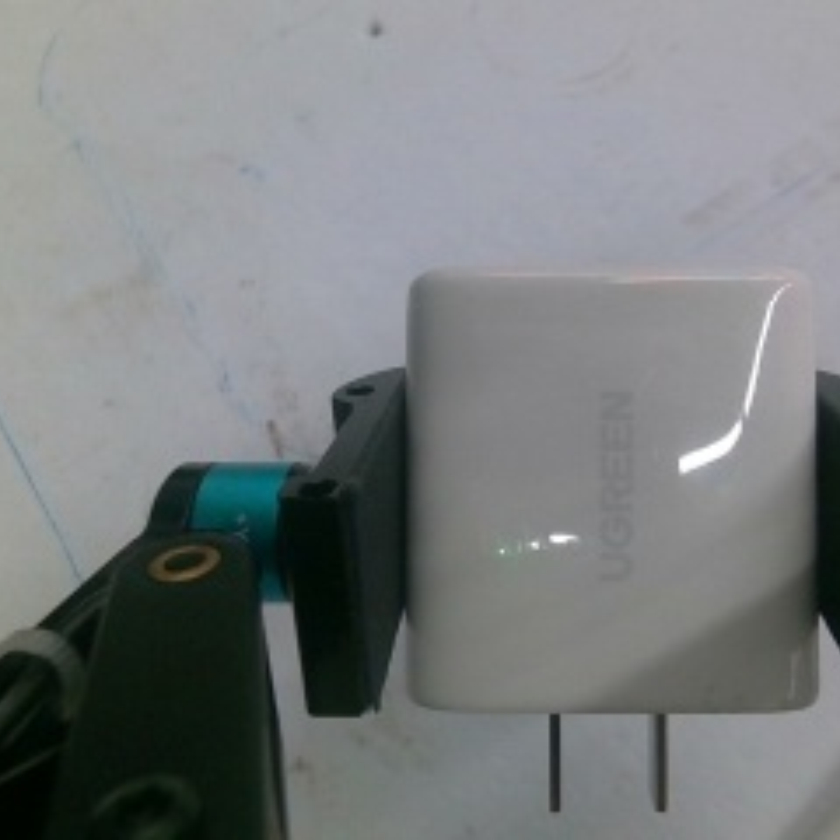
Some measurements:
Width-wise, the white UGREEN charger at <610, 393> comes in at 4.7 cm.
